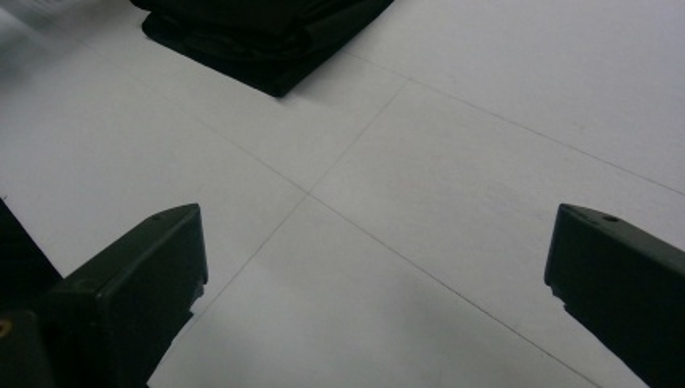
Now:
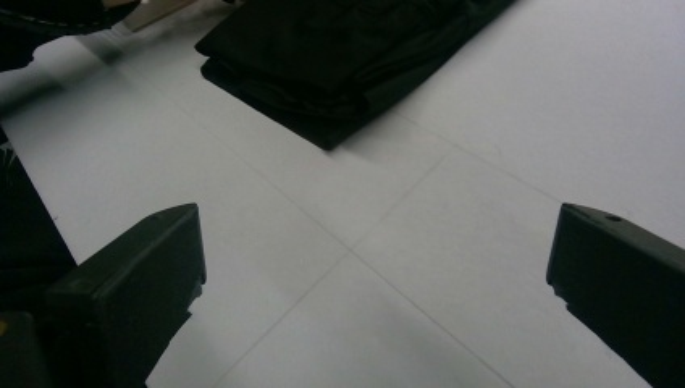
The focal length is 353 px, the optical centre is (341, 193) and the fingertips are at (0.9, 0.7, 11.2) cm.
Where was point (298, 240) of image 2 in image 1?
[255, 189]
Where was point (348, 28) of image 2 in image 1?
out of view
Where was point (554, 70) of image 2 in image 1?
out of view
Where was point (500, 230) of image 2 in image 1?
[457, 157]
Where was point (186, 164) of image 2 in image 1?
[137, 128]
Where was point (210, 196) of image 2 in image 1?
[165, 157]
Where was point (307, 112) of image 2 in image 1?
[254, 58]
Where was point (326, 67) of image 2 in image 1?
[270, 9]
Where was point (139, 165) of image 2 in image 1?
[88, 134]
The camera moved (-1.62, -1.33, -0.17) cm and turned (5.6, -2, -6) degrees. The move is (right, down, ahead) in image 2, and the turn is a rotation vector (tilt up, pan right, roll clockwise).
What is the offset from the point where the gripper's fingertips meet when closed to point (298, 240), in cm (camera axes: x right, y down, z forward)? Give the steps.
Match in image 1: (255, 189)
Lens distortion: small
With the camera's turn undone = (255, 189) rotated by (-5.6, 2, 6) degrees = (267, 215)
Parallax in x = 267 - 298 = -31 px
Pixels from centre = 267 - 341 = -74 px
Depth = (focal length * move right - pixels from centre * move ahead) / parallax = (353 * (-1.62) - (-74) * (-0.17)) / (-31) = (-571.86 - 12.58) / (-31) = -584.44 / (-31) = 18.9 cm
Right of the camera = (x - centre x) * depth / focal length = (298 - 341) * 18.9 / 353 = -2.3 cm
Down from the camera = (y - centre y) * depth / focal length = (240 - 193) * 18.9 / 353 = 2.5 cm
From the fingertips = (right, down, depth) - fingertips = (-2.3, 2.5, 18.9) - (0.9, 0.7, 11.2) = (-3.2, 1.8, 7.7) cm
Would closing now pinch that exact spot? no
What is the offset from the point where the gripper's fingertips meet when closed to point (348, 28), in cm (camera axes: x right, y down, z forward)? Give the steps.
Match in image 1: out of view, so can't triangulate
Depth by eye ~ 26.0 cm
Right of the camera = (x - centre x) * depth / focal length = (348 - 341) * 26.0 / 353 = 0.5 cm
Down from the camera = (y - centre y) * depth / focal length = (28 - 193) * 26.0 / 353 = -12.2 cm
From the fingertips = (right, down, depth) - fingertips = (0.5, -12.2, 26.0) - (0.9, 0.7, 11.2) = (-0.4, -12.9, 14.8) cm
Would closing now pinch that exact spot? no
